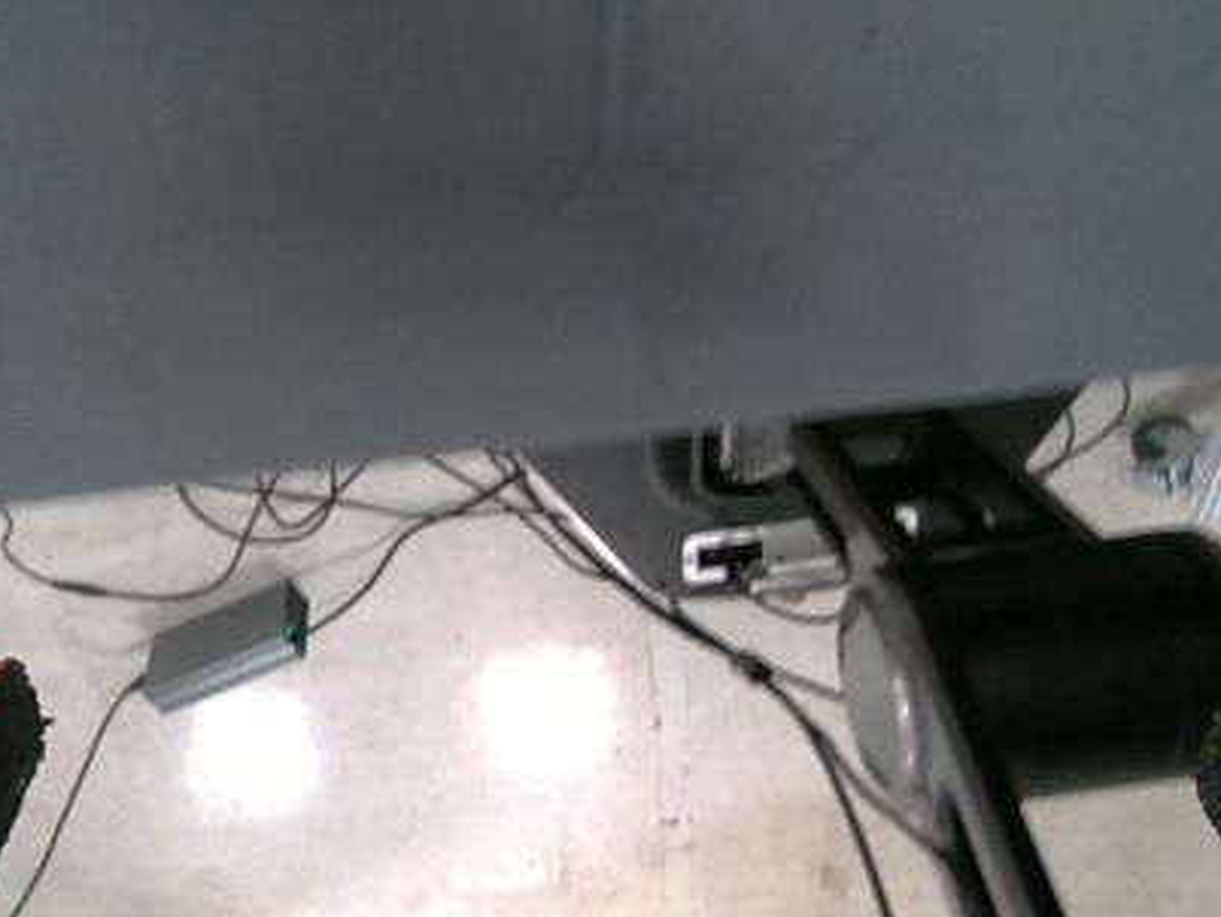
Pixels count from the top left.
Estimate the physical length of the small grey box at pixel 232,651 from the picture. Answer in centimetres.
21.9 centimetres
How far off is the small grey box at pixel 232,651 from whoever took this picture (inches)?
53.6 inches
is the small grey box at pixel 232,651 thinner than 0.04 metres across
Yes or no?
no
